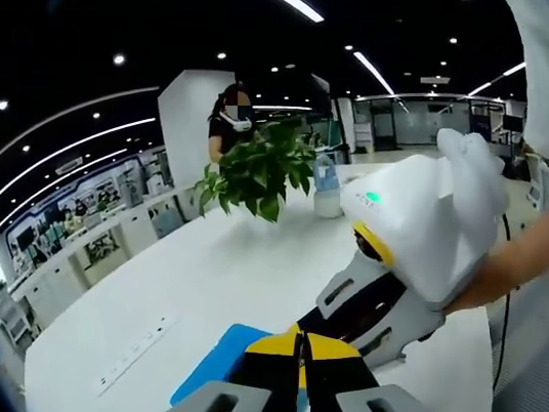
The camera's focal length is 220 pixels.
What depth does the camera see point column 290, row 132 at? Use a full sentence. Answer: Point column 290, row 132 lies at roughly 0.64 m from the camera.
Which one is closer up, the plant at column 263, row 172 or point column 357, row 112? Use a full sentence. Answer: Out of the plant at column 263, row 172 and point column 357, row 112, closest to the camera is the plant at column 263, row 172.
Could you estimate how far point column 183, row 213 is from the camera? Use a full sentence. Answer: Looking through the camera, point column 183, row 213 is about 3.69 m away.
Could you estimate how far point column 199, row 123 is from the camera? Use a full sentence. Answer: Looking through the camera, point column 199, row 123 is about 2.80 m away.
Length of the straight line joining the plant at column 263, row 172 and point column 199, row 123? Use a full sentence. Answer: distance from the plant at column 263, row 172 to point column 199, row 123 is roughly 2.72 m
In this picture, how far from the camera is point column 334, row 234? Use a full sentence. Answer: The range from the camera to point column 334, row 234 is 0.61 m.
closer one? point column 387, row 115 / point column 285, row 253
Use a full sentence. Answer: Checking point column 387, row 115 against point column 285, row 253, the one with less depth is point column 285, row 253.
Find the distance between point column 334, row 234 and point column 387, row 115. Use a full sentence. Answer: The vector from point column 334, row 234 to point column 387, row 115 has a length of 5.60 m.
